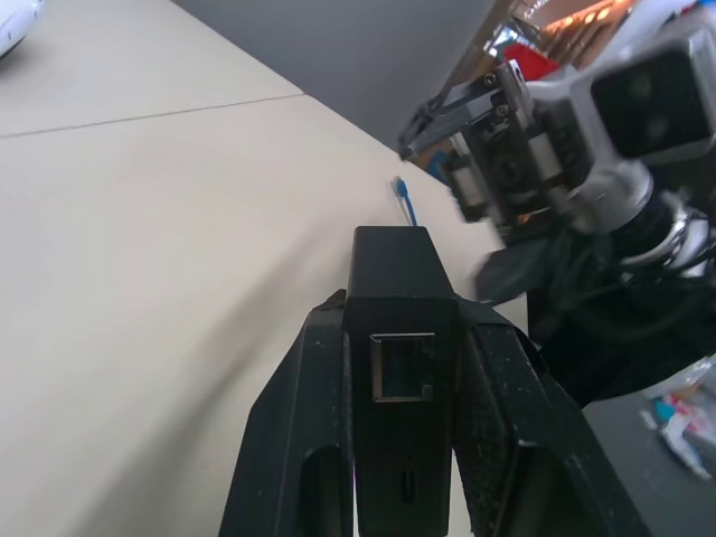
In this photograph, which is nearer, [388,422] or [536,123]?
[388,422]

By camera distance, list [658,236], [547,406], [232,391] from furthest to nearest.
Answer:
[658,236]
[232,391]
[547,406]

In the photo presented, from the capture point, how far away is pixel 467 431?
2.86 inches

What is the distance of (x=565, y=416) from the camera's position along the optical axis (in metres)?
0.060

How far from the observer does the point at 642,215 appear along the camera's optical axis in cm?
29.2

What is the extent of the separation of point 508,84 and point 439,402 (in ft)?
0.489

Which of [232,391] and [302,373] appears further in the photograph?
[232,391]

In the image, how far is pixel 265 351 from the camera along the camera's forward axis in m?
0.240

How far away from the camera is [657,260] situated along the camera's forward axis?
316 millimetres

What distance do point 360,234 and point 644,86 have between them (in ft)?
0.445

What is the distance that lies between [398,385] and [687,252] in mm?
335

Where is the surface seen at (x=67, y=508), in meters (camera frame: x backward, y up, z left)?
(-0.145, -0.079, 0.097)

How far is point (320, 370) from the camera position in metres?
0.066

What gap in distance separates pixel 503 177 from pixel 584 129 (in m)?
0.036

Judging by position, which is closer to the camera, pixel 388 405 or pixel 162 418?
pixel 388 405

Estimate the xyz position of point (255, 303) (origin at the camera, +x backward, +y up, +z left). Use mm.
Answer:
(-265, -20, 62)

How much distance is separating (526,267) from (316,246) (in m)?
0.182

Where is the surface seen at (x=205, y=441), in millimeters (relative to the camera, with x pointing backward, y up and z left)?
(-186, -73, 65)

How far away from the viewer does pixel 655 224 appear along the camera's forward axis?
0.973 feet

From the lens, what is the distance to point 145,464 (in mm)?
168

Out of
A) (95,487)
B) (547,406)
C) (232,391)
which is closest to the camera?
(547,406)

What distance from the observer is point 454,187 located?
208 millimetres

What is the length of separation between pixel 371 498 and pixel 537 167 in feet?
0.505
